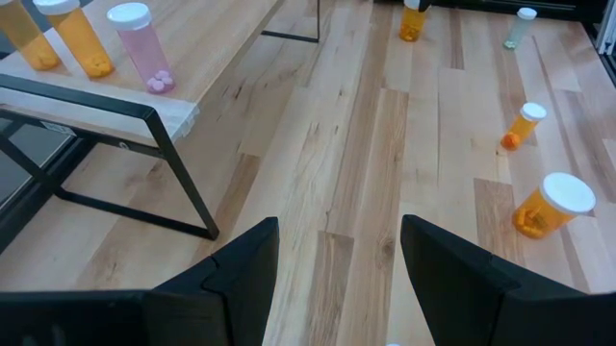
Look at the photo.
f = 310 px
Q: Which is closer to your fingertips, the pink bottle at x=129, y=15 or the white cap at x=568, y=193? Answer in JSON.
A: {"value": "pink bottle"}
